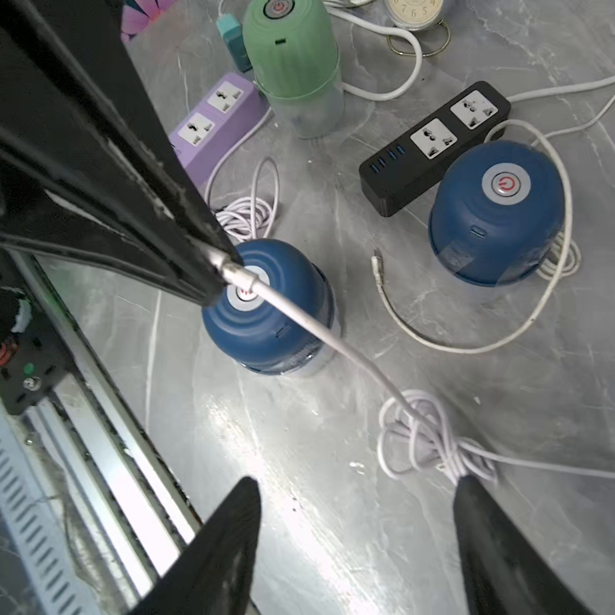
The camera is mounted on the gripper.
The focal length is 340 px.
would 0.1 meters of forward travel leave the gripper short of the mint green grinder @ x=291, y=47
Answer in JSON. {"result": true}
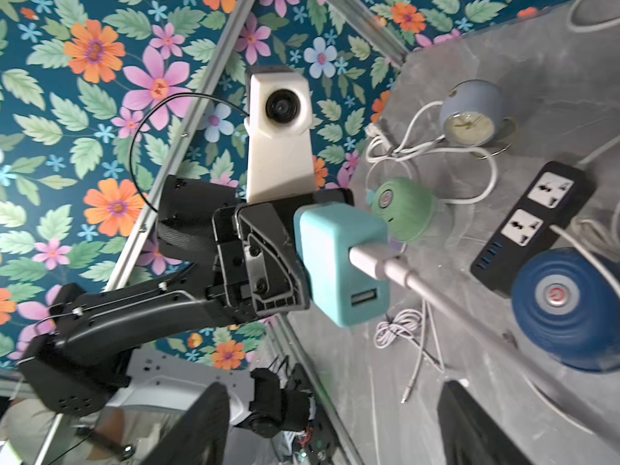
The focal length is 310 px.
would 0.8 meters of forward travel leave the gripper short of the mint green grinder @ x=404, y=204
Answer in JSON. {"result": false}
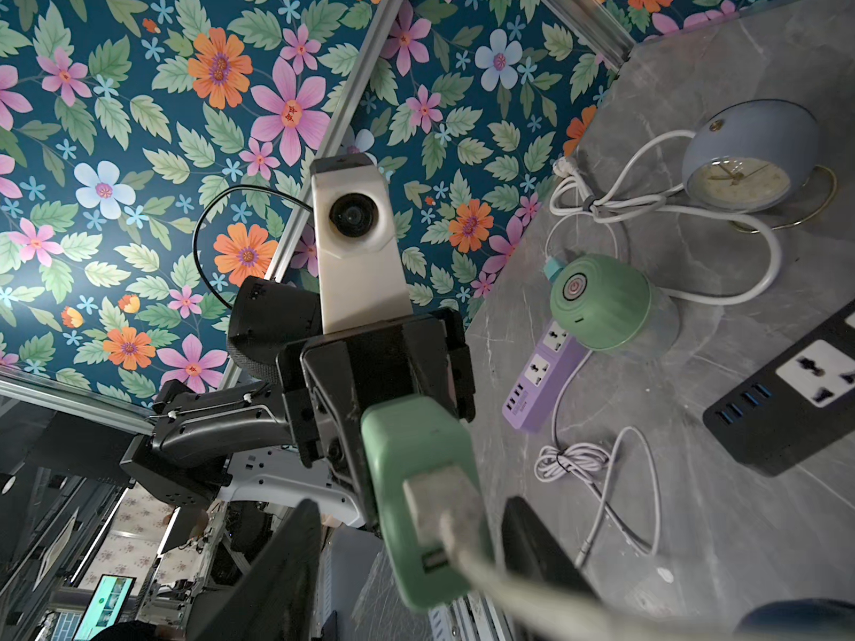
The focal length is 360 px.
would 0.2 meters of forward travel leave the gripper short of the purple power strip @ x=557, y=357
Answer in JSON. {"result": true}
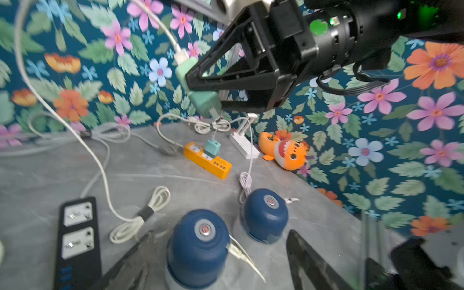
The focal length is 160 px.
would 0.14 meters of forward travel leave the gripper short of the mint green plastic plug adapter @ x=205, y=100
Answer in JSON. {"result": false}
